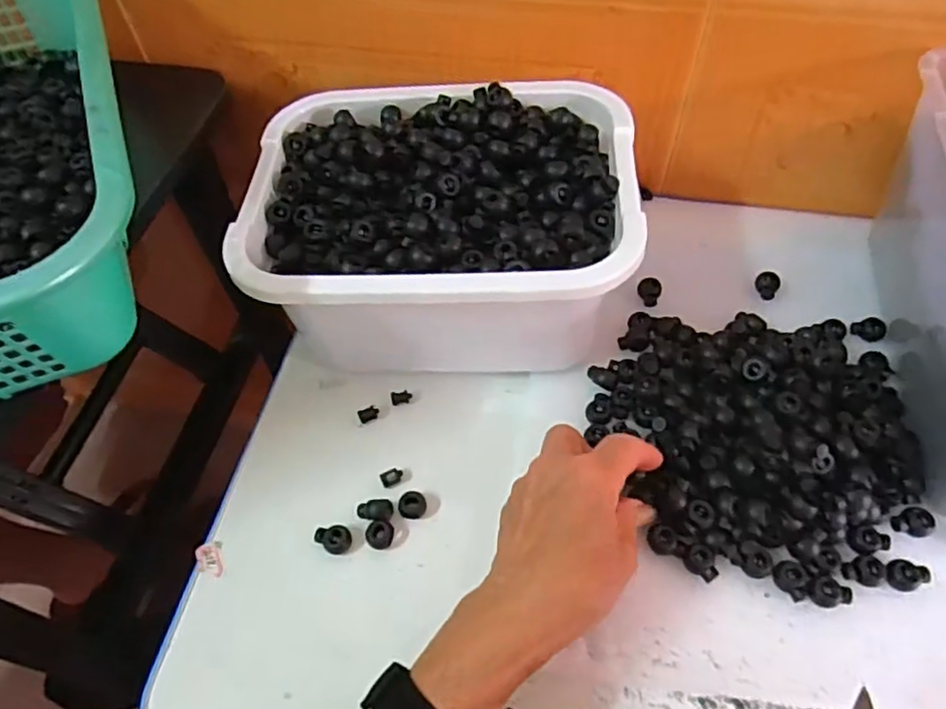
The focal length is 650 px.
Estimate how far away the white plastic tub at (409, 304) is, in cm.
46.3
